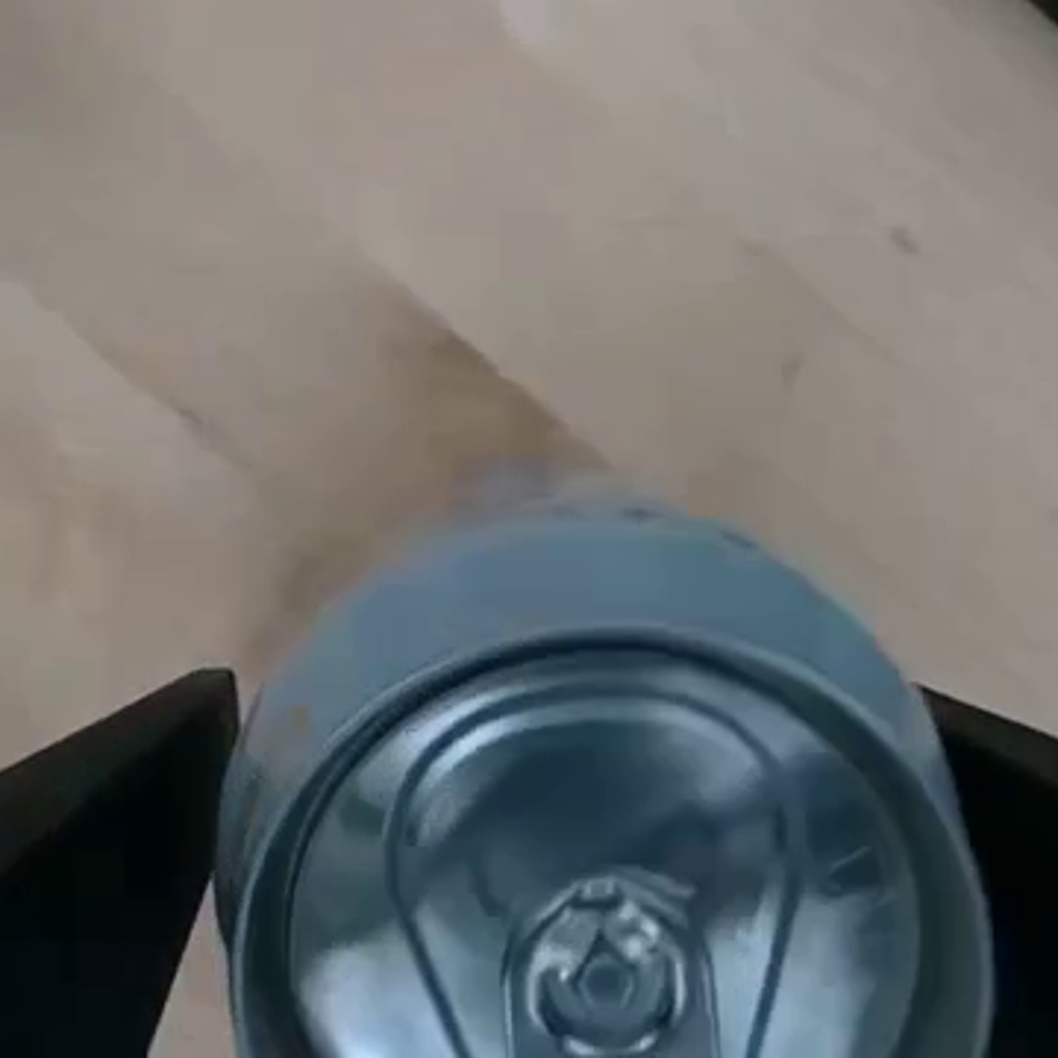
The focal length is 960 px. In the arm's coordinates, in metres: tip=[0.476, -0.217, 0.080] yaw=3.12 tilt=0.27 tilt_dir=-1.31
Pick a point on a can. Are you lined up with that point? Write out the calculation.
Can: pixel (592, 841)
Where the gripper would land: (554, 695)
Offset right in the image ≈ 0.002 m
Offset up in the image ≈ -0.002 m
Image right, in the arm's axes = (cos(yaw), sin(yaw)) = (cos(3.12), sin(3.12)) = (-1.000, 0.022)
Image up, in the arm's axes = (-sin(yaw), cos(yaw)) = (-0.022, -1.000)
Move = offset right × image right + offset up × image up = 0.002 × (-1.000, 0.022) + (-0.002) × (-0.022, -1.000) = (-0.002, 0.002) m
Goal = tip + move = (0.476, -0.217) + (-0.002, 0.002) = (0.474, -0.215) m
Length of the move = √((-0.002)² + 0.002²) = 0.003 m
Lined up (within 0.02 m)? 0.003 < 0.02, so yes
